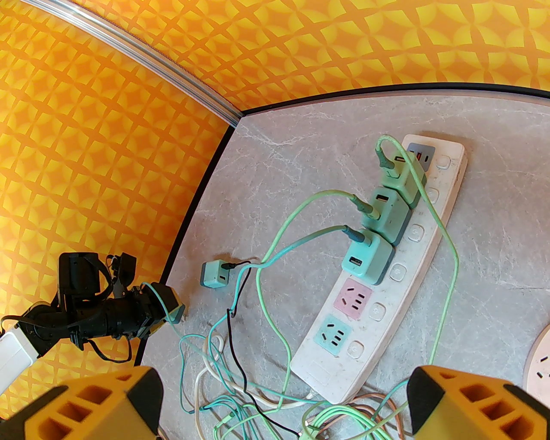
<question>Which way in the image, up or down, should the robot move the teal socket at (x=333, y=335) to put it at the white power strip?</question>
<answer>up</answer>
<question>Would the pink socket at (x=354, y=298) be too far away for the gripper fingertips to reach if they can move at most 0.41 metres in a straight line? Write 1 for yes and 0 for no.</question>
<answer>0</answer>
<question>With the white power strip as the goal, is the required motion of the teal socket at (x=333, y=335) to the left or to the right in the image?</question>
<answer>right</answer>
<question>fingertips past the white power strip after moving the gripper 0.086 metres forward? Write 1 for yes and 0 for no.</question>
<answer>0</answer>
